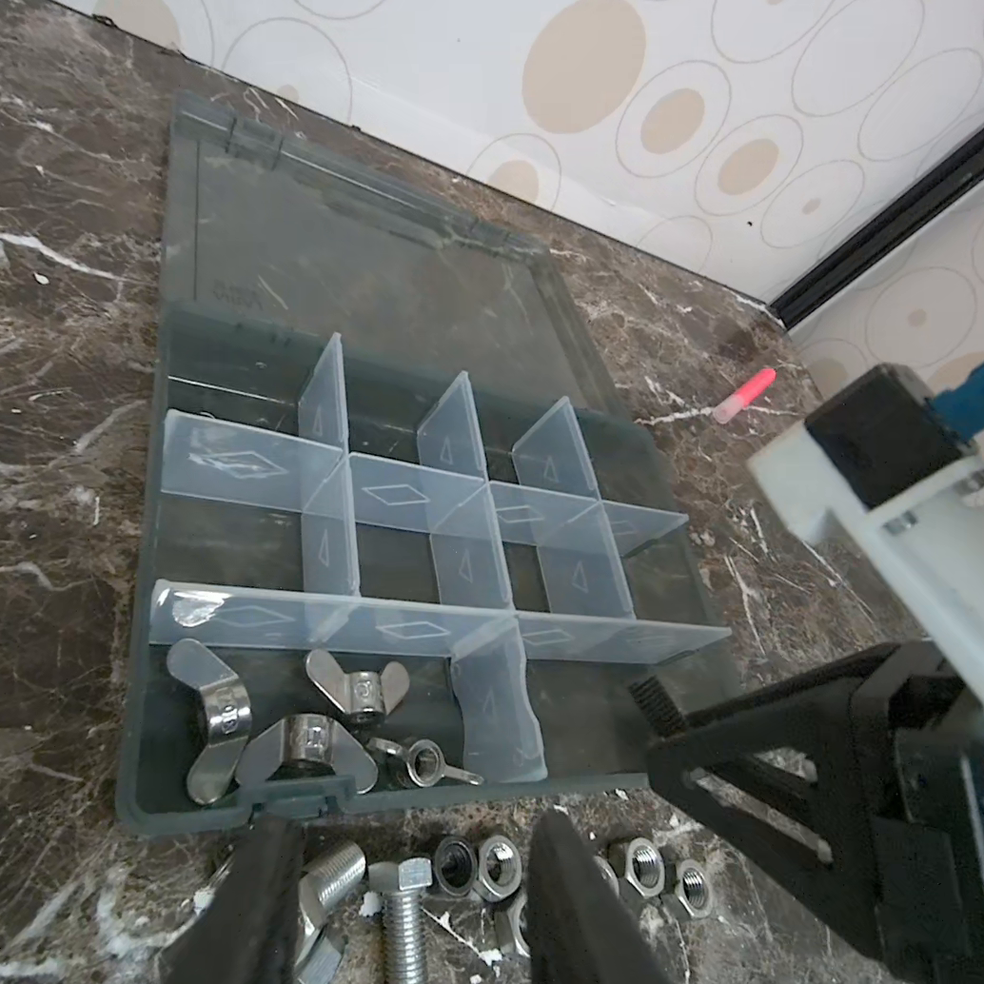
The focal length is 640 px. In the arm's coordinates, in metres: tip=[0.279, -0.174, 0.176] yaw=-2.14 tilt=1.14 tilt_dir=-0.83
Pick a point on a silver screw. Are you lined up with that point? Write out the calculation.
Silver screw: pixel (403, 881)
Where the gripper would land, going straight down: (164, 925)
Offset right in the picture ≈ 0.077 m
Offset up in the picture ≈ 0.011 m
Picture right, in the arm's axes = (cos(yaw), sin(yaw)) = (cos(-2.14), sin(-2.14)) = (-0.539, -0.842)
Picture up, in the arm's axes = (-sin(yaw), cos(yaw)) = (0.842, -0.539)
Move = offset right * picture right + offset up * picture up = 0.077 * (-0.539, -0.842) + 0.011 * (0.842, -0.539) = (-0.032, -0.071) m
Goal = tip + move = (0.279, -0.174) + (-0.032, -0.071) = (0.247, -0.245) m
Distance to move = sqrt((-0.032)^2 + (-0.071)^2) = 0.078 m
Lined up (within 0.02 m)? 0.078 >= 0.02, so no
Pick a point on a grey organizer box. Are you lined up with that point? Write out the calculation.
Grey organizer box: pixel (314, 541)
Where the gripper would land, going straight down: (164, 925)
Offset right in the picture ≈ 0.032 m
Offset up in the picture ≈ 0.135 m
Picture right, in the arm's axes = (cos(yaw), sin(yaw)) = (cos(-2.14), sin(-2.14)) = (-0.539, -0.842)
Picture up, in the arm's axes = (-sin(yaw), cos(yaw)) = (0.842, -0.539)
Move = offset right * picture right + offset up * picture up = 0.032 * (-0.539, -0.842) + 0.135 * (0.842, -0.539) = (0.096, -0.100) m
Goal = tip + move = (0.279, -0.174) + (0.096, -0.100) = (0.375, -0.274) m
Distance to move = sqrt(0.096^2 + (-0.100)^2) = 0.139 m
Lined up (within 0.02 m)? 0.139 >= 0.02, so no
